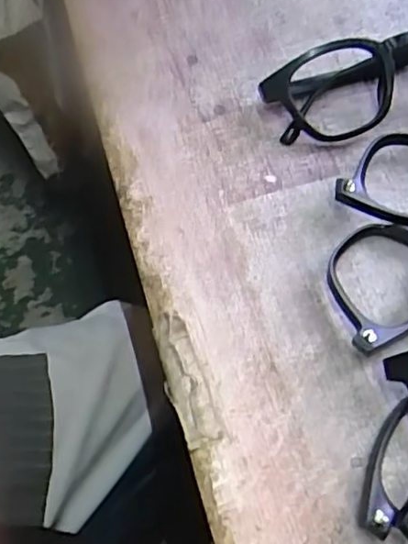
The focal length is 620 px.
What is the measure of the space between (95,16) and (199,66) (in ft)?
0.220

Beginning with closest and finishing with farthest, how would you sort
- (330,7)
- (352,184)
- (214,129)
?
(352,184) < (214,129) < (330,7)

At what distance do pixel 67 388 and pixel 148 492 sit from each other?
0.706 ft

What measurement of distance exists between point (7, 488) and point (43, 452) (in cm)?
3.4

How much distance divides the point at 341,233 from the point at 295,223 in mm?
22

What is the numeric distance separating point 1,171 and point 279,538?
104.5 cm

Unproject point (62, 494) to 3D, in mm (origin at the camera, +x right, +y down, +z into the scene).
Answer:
(-98, 153, 448)

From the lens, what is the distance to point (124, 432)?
0.490m

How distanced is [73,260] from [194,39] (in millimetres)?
789

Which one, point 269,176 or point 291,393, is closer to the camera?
point 291,393

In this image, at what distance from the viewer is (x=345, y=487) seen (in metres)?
0.250

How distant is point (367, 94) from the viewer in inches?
12.81

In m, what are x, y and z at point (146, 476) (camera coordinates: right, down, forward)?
(-0.056, 0.198, 0.626)

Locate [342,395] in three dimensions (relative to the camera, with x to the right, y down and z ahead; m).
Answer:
(0.057, 0.051, 0.264)

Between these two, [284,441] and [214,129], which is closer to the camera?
[284,441]

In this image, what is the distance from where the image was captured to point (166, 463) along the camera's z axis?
0.626 meters

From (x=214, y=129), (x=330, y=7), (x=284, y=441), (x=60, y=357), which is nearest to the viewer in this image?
(x=284, y=441)

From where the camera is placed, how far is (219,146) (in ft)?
1.021

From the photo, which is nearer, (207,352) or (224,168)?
(207,352)

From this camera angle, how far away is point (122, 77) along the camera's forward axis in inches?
12.76

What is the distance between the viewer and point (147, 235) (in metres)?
0.293

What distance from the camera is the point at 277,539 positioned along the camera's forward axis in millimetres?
243

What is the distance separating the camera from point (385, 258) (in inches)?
11.33
